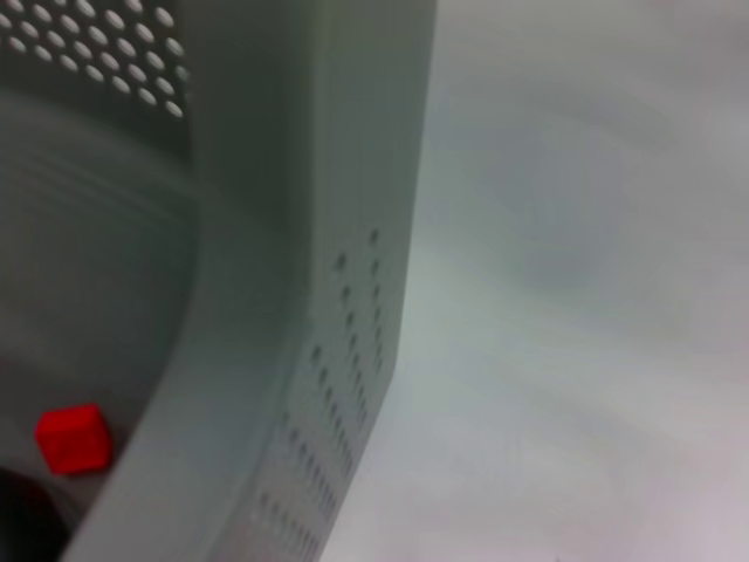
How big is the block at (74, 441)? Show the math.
True size ≈ 2.0 cm
Edge pixels: (69, 408), (80, 476)
Size in pixels = √((80 − 69)² + (476 − 408)²) = 69 px
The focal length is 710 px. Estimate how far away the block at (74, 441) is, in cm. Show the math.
Depth = focal length × true size / size in pixels = 710 × 2.0 / 69 = 20.6 cm
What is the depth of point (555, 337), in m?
0.222
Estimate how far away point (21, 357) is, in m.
0.221
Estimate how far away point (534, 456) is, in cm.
20.8
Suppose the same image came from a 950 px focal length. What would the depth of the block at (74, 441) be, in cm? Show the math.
Depth = focal length × true size / size in pixels = 950 × 2.0 / 69 = 27.5 cm
